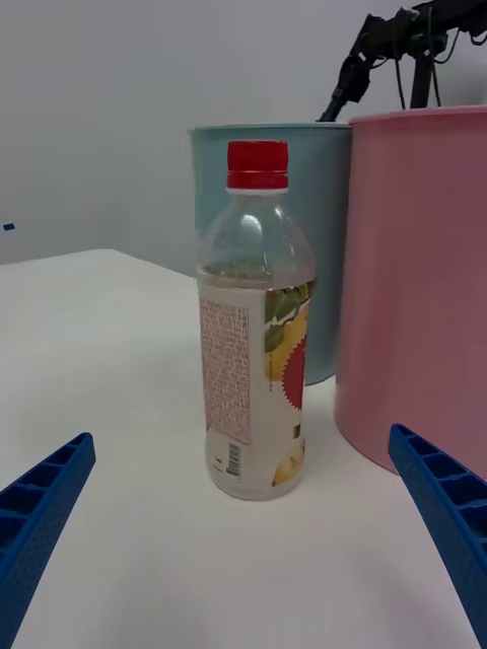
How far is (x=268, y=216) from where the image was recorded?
0.199 meters

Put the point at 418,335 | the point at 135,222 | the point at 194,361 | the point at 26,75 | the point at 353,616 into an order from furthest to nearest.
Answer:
the point at 135,222 > the point at 26,75 > the point at 194,361 > the point at 418,335 > the point at 353,616

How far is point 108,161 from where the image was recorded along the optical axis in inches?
53.67

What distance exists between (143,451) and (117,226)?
1.311m

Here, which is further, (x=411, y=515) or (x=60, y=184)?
(x=60, y=184)

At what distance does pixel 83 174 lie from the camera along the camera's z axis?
1323mm

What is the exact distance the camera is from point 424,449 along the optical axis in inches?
5.29

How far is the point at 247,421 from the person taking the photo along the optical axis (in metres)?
0.226

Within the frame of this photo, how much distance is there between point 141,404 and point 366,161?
0.257m

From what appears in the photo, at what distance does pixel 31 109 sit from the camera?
1167mm

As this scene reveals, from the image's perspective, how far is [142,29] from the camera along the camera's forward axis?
130.1 cm

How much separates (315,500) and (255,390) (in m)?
0.091

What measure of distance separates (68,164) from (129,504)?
130.9cm

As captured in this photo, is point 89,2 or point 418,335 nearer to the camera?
point 418,335

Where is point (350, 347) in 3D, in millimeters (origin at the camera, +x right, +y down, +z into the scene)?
(78, 14, 280)

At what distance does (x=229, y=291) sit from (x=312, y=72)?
6.722 feet

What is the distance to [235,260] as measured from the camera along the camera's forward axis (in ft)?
0.642

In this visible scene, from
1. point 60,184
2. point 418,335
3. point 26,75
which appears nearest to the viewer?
point 418,335

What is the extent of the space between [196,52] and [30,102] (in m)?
0.642

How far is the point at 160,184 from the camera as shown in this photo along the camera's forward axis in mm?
1520

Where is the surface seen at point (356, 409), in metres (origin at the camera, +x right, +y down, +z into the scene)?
(0.084, 0.058, 0.284)

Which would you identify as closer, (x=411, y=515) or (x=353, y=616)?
(x=353, y=616)

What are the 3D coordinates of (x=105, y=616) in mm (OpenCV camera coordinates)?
(-64, 138, 188)
